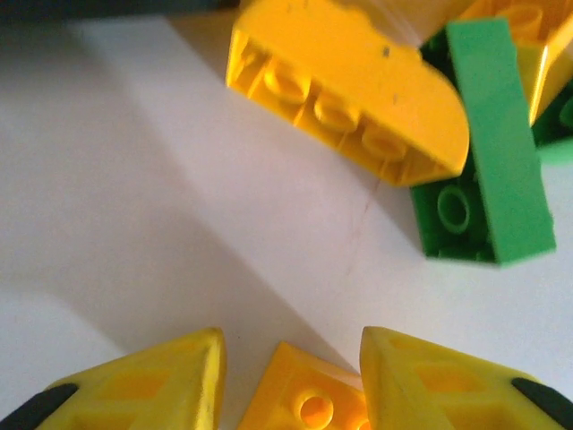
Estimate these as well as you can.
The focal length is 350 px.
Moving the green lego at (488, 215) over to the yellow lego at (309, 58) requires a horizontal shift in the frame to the left.
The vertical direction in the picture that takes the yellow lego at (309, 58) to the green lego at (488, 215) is down.
